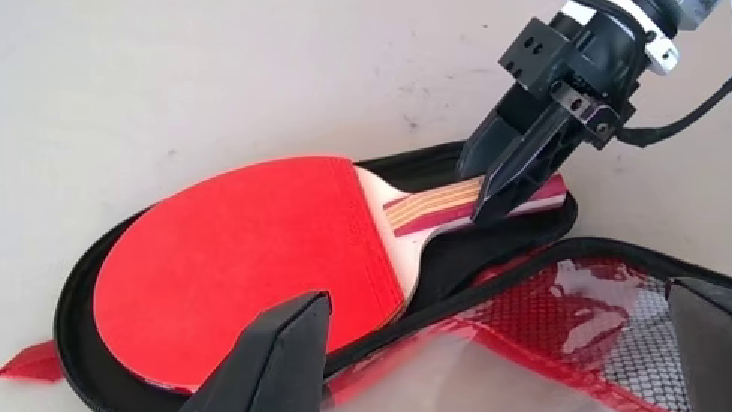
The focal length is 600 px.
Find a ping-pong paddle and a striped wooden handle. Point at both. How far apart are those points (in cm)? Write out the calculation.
Ping-pong paddle: pixel (267, 232), depth ~ 32.5 cm
Striped wooden handle: pixel (446, 206), depth ~ 33.0 cm
Difference in the image plane ~ 9.9 cm
Depth difference = 33.0 - 32.5 = 0.5 cm
Total distance = sqrt(difference in the image plane**2 + depth difference**2) = sqrt(9.9**2 + 0.5**2) = 9.9 cm
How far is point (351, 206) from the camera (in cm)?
34.1
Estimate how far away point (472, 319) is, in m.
0.29
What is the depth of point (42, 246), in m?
0.34
